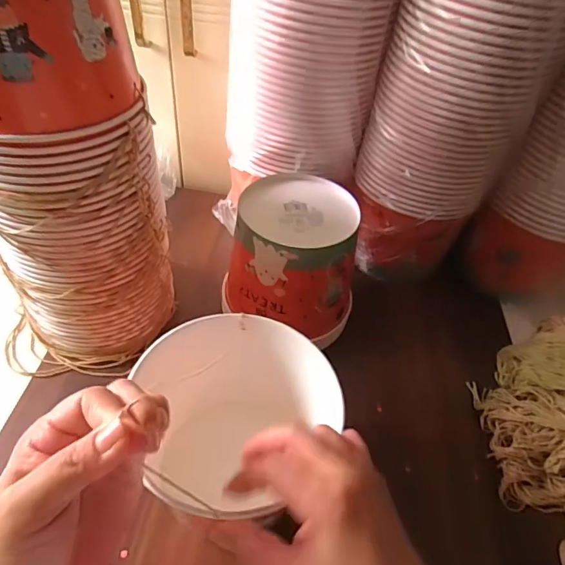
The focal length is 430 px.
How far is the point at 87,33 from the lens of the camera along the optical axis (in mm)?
296

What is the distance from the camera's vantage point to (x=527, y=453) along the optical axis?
0.435 m

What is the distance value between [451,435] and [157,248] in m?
0.366

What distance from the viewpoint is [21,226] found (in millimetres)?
368

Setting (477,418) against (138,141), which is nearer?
(138,141)

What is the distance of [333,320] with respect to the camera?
50.7 cm

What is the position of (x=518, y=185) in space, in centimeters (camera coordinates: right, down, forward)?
(26.6, -11.0, 48.8)

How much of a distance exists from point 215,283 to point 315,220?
196 millimetres

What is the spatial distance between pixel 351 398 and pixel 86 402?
34.1cm

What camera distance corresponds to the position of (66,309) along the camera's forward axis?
43.7 cm

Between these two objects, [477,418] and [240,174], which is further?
[240,174]

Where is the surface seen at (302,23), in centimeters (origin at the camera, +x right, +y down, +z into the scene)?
(1.8, -23.9, 40.0)

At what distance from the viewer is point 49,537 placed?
19.1 centimetres

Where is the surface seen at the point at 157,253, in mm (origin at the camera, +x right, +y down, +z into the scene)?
(-133, -31, 460)

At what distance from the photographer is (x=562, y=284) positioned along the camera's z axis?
0.526 meters

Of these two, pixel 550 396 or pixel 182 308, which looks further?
pixel 182 308

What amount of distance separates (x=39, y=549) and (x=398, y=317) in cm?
46.6

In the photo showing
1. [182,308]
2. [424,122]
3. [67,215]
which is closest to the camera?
[67,215]

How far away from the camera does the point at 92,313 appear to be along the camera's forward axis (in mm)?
448

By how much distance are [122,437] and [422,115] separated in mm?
397

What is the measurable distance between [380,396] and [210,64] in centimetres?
53.0

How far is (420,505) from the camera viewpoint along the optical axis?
1.378 feet

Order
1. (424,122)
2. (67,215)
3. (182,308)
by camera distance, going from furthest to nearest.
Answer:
(182,308) > (424,122) > (67,215)
